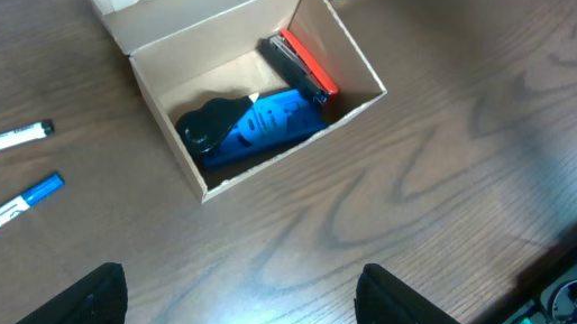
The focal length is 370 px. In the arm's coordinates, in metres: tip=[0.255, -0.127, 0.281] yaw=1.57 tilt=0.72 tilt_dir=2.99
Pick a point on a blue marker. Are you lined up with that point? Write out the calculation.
Blue marker: at (37, 193)
Where the gripper would land if it went straight down: (199, 258)
Offset right in the picture ~ -0.162 m
Offset up in the picture ~ 0.060 m
Picture right, in the arm's axes = (cos(yaw), sin(yaw)) = (cos(1.57), sin(1.57)) = (0.001, 1.000)
Picture up, in the arm's axes = (-sin(yaw), cos(yaw)) = (-1.000, 0.001)
Move = offset right * picture right + offset up * picture up = -0.162 * (0.001, 1.000) + 0.060 * (-1.000, 0.001) = (-0.060, -0.162) m
Target = tip + move = (0.255, -0.127) + (-0.060, -0.162) = (0.195, -0.289) m
Distance to move = sqrt((-0.060)**2 + (-0.162)**2) = 0.173 m
Lined up (within 0.02 m)? 0.173 >= 0.02, so no
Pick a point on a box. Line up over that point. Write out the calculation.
Box: at (189, 6)
Where the gripper would land if it went straight down: (199, 258)
Offset right in the picture ~ -0.022 m
Offset up in the picture ~ 0.243 m
Picture right, in the arm's axes = (cos(yaw), sin(yaw)) = (cos(1.57), sin(1.57)) = (0.001, 1.000)
Picture up, in the arm's axes = (-sin(yaw), cos(yaw)) = (-1.000, 0.001)
Move = offset right * picture right + offset up * picture up = -0.022 * (0.001, 1.000) + 0.243 * (-1.000, 0.001) = (-0.243, -0.022) m
Target = tip + move = (0.255, -0.127) + (-0.243, -0.022) = (0.012, -0.149) m
Distance to move = sqrt((-0.243)**2 + (-0.022)**2) = 0.244 m
Lined up before the move (within 0.02 m)? 0.244 >= 0.02, so no
